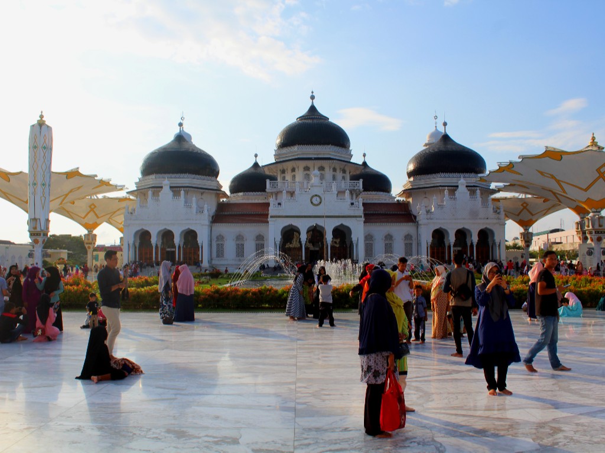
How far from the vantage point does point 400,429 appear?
17.0 feet

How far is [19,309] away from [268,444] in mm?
7848

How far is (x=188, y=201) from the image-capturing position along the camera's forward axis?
43.8 metres

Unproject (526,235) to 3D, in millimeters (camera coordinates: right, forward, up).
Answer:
(19273, 49406, -787)

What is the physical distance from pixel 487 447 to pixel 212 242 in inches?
1511

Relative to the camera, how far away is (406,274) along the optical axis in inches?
379

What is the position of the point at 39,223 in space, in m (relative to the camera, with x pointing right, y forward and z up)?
(-12.37, 27.08, 0.13)

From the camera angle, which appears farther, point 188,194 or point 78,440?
point 188,194

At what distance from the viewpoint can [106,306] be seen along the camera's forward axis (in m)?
7.86

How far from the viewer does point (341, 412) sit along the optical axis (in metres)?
5.71

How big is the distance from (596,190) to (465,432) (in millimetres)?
30371

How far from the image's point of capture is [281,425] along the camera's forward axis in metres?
5.25

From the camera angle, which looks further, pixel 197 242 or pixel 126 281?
pixel 197 242

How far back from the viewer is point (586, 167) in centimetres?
2997

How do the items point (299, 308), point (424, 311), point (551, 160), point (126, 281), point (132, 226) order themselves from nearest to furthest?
point (126, 281), point (424, 311), point (299, 308), point (551, 160), point (132, 226)

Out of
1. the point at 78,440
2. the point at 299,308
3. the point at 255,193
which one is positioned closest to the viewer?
the point at 78,440

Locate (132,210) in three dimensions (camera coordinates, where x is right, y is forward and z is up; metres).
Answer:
(-12.64, 42.62, 1.20)

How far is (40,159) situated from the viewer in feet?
85.9

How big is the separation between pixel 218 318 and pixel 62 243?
68.7 meters

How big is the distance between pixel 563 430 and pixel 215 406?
3.31 meters

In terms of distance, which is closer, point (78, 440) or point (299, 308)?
point (78, 440)

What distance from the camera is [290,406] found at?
591 centimetres

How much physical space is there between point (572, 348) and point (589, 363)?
1.49 meters
